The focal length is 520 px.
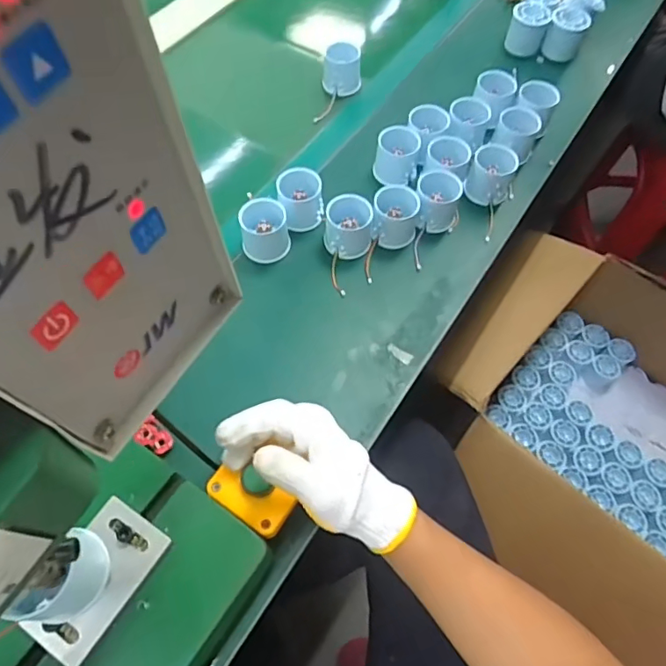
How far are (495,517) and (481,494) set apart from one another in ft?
0.141

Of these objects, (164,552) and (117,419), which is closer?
(117,419)

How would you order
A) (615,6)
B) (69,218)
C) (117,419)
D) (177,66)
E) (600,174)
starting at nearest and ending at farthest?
(69,218) < (117,419) < (177,66) < (615,6) < (600,174)

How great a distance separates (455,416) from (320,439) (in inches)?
19.34

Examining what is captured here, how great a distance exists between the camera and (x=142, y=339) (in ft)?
0.589

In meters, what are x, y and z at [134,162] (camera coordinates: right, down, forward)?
(-0.052, -0.045, 0.137)

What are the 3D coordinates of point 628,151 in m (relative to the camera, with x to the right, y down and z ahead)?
(0.796, -0.488, 1.394)

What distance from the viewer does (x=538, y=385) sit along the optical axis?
1057mm

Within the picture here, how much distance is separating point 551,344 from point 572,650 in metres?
0.785

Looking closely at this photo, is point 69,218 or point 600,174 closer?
point 69,218

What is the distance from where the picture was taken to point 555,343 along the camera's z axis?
111.4cm

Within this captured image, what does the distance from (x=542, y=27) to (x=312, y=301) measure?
0.581 m

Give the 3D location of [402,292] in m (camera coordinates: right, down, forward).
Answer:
(0.078, -0.046, 0.583)

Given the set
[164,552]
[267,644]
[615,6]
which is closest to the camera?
[164,552]

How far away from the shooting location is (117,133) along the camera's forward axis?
127 mm

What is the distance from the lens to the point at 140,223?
0.491 feet

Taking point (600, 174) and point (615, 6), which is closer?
point (615, 6)

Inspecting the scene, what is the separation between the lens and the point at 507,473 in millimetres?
817

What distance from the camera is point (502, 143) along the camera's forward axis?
2.185ft

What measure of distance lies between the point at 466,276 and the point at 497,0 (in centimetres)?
60.6

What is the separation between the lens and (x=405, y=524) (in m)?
0.417

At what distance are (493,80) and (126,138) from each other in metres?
0.707

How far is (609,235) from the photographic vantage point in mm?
1417
